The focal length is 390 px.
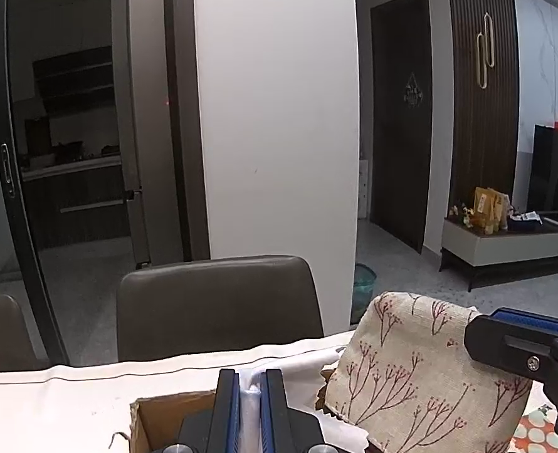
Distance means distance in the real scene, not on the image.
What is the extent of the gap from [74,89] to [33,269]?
91.58 inches

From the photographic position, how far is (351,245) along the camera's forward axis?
1.559 m

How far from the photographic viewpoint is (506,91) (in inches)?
92.38

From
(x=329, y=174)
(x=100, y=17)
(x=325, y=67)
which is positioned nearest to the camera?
(x=325, y=67)

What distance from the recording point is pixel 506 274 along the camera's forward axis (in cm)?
243.9

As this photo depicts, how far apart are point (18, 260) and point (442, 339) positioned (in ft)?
5.303

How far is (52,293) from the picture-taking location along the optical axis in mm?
2309

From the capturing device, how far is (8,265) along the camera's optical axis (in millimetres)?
1336

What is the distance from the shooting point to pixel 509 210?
2438mm

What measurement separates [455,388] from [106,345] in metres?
1.975

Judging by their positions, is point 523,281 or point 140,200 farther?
point 523,281

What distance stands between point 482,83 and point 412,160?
3.034 ft

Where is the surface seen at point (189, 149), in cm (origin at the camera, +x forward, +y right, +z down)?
(129.8, -30.4, -27.3)

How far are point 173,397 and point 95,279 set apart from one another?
2555mm

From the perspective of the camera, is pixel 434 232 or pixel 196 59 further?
pixel 434 232

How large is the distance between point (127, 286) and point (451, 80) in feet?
8.208

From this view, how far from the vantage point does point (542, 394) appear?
1.514ft

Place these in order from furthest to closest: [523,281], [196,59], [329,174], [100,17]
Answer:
[100,17]
[523,281]
[329,174]
[196,59]

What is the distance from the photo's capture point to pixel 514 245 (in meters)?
2.276

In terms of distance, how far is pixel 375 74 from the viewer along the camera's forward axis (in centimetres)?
339.8

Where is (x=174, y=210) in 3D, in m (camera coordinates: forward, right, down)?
(1.488, -0.410, -0.070)

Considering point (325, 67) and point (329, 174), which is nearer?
point (325, 67)

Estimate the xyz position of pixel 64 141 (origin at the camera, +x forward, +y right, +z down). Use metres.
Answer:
(3.198, -1.990, -0.868)
